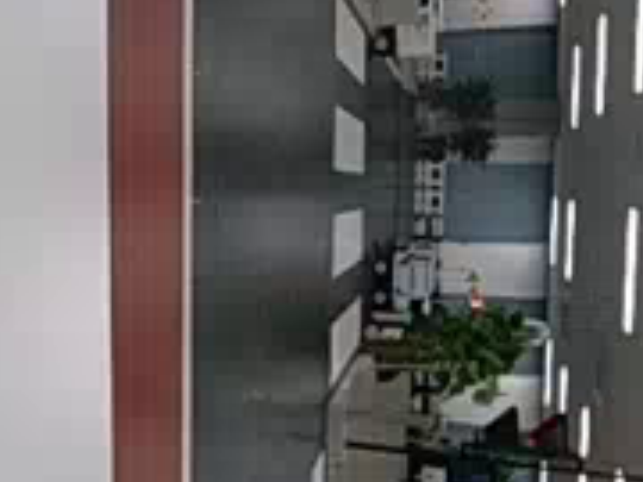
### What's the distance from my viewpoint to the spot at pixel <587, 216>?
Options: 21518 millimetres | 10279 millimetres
10279 millimetres

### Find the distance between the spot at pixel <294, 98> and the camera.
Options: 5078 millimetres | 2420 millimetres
5078 millimetres

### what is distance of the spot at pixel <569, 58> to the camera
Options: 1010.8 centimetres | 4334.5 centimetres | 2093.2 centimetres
1010.8 centimetres

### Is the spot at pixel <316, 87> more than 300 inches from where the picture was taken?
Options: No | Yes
No

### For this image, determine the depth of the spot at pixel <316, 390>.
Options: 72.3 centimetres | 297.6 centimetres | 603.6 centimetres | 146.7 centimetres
603.6 centimetres

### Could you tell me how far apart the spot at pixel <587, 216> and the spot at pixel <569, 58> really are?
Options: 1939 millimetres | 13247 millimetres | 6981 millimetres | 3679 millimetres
1939 millimetres

